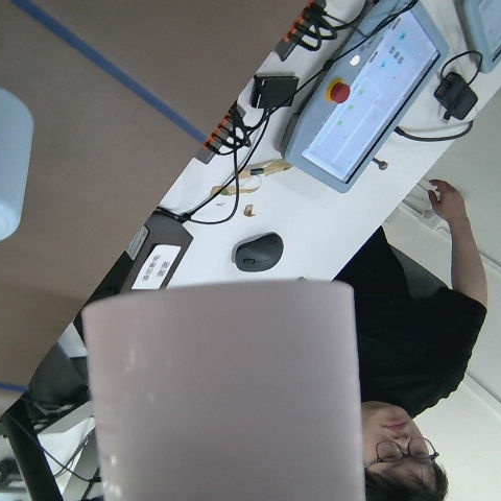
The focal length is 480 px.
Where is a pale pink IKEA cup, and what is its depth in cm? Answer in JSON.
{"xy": [223, 401], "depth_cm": 8.0}
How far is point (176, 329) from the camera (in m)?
0.081
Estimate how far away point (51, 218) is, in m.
0.507
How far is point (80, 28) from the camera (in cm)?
40.9
